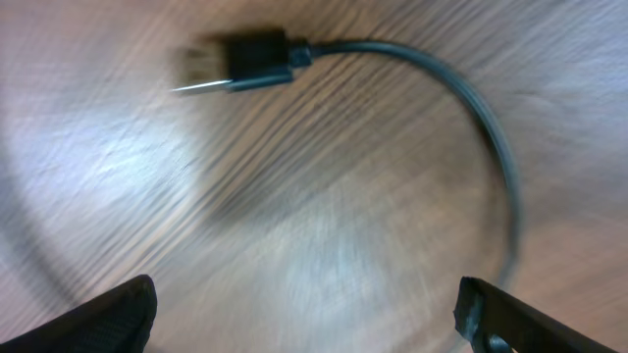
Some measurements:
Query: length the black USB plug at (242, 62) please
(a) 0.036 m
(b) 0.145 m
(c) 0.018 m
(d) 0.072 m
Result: (a)
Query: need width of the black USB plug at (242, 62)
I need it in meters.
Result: 0.015 m
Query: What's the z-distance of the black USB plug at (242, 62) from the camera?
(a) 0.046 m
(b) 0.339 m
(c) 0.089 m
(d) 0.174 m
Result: (c)
